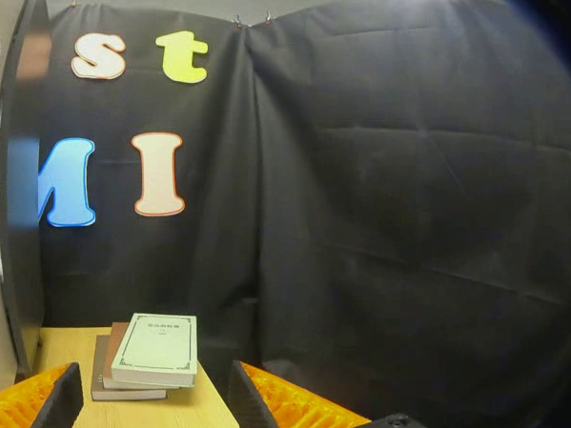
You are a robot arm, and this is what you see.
Estimate how far from the lens point (x=228, y=21) is. Report lengths in centimeters. Roughly is fine.

101

From where this photo was taken, how far away is point (x=239, y=256) (centimeters)? Roughly is fine.

98

Length of the straight line joining point (x=309, y=106) and point (x=157, y=299) (centimeters)? Roughly is fine.

82

For point (x=140, y=28) and point (x=77, y=81), whose distance to the camera is larger?

point (x=140, y=28)

Seen from the camera, which is farther off, point (x=157, y=299) or point (x=88, y=280)?

point (x=157, y=299)

